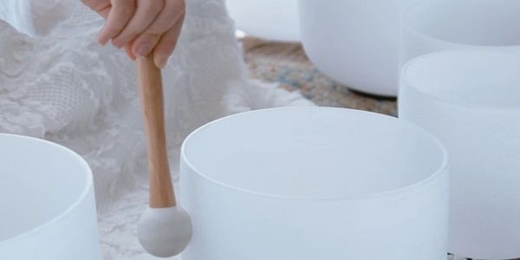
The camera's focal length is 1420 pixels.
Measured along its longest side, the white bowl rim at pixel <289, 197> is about 0.7 feet.
